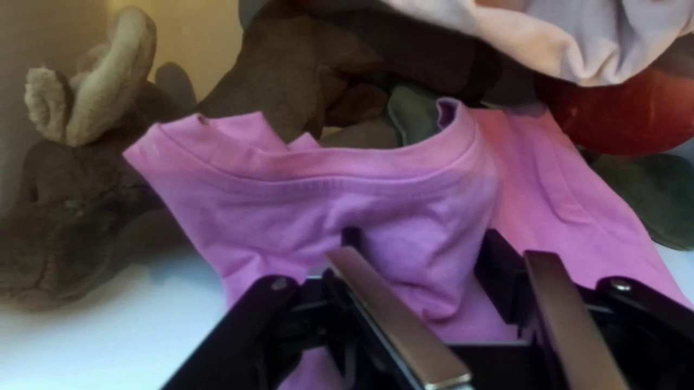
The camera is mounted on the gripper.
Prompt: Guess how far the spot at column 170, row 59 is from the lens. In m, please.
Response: Depth: 0.218 metres.

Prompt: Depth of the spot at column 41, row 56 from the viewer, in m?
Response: 0.161 metres.

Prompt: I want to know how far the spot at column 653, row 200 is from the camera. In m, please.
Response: About 0.234 metres from the camera.

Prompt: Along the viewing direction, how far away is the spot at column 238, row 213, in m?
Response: Roughly 0.143 metres.

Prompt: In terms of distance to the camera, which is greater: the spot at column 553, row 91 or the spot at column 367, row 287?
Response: That's the spot at column 553, row 91.

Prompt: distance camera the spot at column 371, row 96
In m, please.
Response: I'd estimate 0.202 metres.

